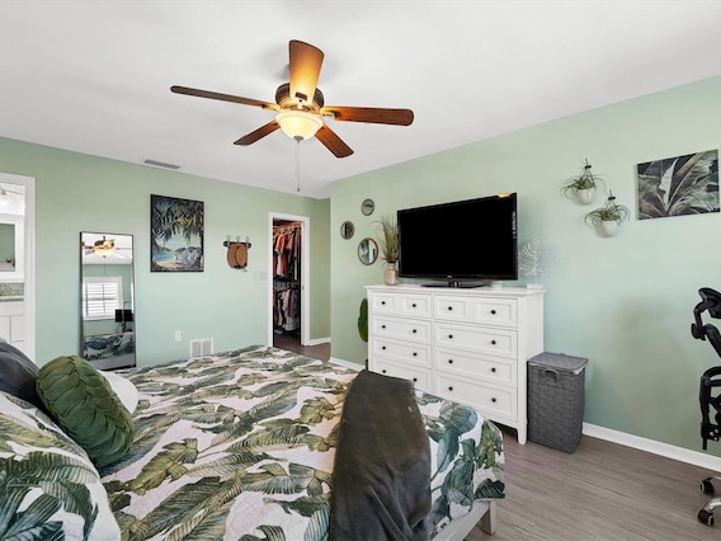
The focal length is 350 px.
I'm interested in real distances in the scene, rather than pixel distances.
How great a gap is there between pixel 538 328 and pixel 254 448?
245 cm

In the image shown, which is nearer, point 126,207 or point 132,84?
point 132,84

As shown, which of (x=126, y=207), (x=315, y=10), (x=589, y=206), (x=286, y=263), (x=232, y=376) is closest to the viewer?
(x=315, y=10)

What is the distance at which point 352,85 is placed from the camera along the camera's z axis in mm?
2358

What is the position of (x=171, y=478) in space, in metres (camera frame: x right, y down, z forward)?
(-0.58, 0.64, 1.08)

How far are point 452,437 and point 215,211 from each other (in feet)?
14.3

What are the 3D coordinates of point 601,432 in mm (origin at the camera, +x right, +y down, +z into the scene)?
(1839, 1237, 2697)

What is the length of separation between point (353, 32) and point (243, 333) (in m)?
4.16

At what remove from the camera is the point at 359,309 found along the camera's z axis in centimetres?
454

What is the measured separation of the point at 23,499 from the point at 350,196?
169 inches

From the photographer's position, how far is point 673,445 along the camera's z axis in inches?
94.8

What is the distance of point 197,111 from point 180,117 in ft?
0.73

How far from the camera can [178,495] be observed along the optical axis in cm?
99

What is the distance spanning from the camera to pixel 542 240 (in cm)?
302

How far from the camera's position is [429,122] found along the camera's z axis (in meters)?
2.98

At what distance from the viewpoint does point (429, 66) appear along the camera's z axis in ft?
7.11

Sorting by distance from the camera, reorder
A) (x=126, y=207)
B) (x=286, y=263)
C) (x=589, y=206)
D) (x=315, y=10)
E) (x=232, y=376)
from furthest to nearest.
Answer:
(x=286, y=263), (x=126, y=207), (x=589, y=206), (x=232, y=376), (x=315, y=10)

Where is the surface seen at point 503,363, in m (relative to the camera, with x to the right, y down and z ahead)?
(1.10, 0.72, 2.71)

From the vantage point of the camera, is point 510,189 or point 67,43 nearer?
point 67,43

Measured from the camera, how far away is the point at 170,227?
172 inches

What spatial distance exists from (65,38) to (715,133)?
3.91 meters

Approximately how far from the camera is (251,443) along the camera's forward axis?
129cm

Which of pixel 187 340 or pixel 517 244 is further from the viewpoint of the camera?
pixel 187 340
